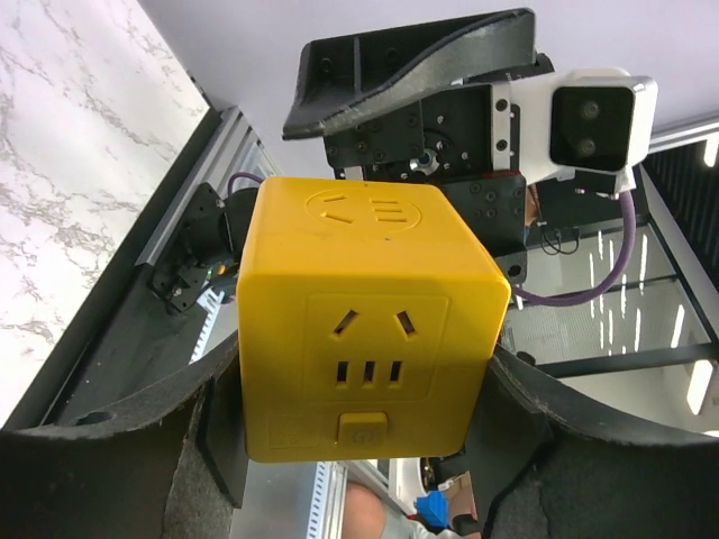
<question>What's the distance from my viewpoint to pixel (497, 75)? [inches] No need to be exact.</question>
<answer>9</answer>
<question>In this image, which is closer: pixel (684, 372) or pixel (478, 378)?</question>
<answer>pixel (478, 378)</answer>
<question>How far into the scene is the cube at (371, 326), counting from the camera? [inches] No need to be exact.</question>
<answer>4</answer>
